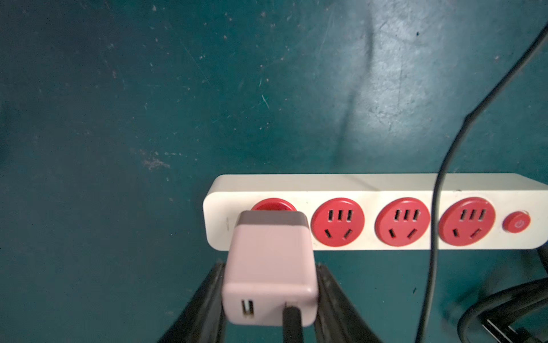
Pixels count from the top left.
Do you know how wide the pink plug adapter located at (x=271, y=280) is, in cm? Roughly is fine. 4 centimeters.
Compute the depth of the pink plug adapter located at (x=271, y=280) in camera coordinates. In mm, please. 77 millimeters.
